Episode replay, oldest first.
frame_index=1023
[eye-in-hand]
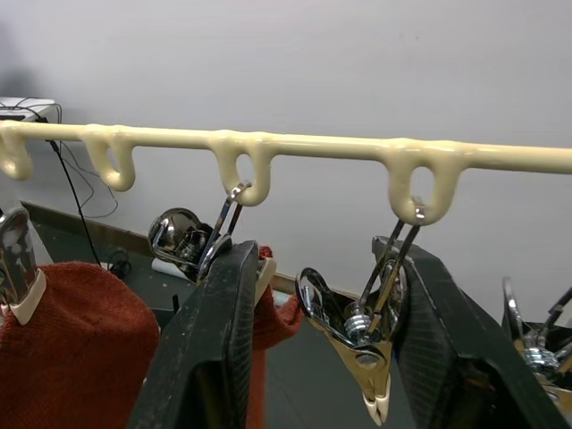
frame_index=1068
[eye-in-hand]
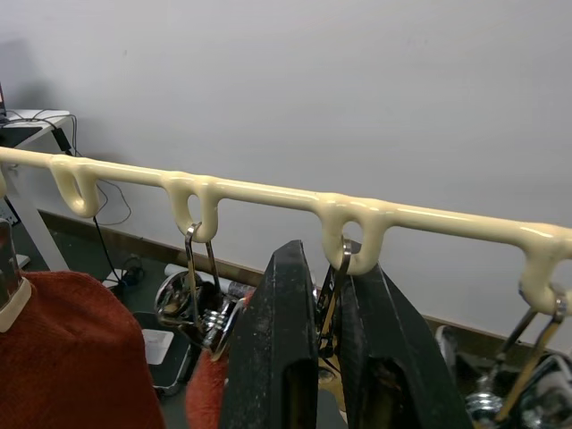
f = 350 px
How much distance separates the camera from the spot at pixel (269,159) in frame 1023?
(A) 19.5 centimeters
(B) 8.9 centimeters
(B) 8.9 centimeters
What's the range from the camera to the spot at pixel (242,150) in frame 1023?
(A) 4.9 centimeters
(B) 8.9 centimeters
(B) 8.9 centimeters
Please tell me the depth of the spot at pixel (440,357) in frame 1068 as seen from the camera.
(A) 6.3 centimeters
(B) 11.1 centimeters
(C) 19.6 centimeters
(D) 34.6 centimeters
(A) 6.3 centimeters
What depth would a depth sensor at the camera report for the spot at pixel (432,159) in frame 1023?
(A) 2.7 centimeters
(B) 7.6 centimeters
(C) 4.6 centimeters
(B) 7.6 centimeters
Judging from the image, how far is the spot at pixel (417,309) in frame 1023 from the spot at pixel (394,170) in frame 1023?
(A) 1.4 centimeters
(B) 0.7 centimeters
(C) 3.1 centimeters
(C) 3.1 centimeters
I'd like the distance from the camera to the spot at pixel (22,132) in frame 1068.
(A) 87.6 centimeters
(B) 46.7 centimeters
(A) 87.6 centimeters
